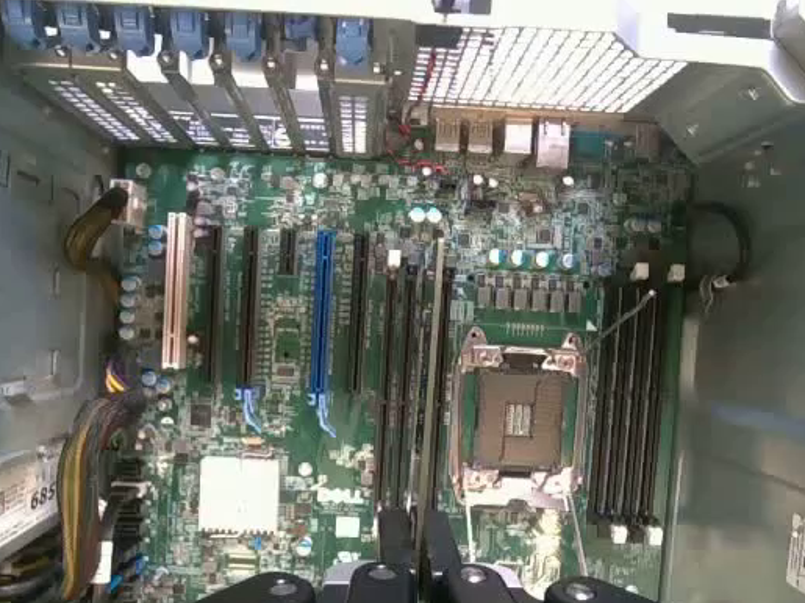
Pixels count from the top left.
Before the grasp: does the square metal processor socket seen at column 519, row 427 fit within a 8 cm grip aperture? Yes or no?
yes

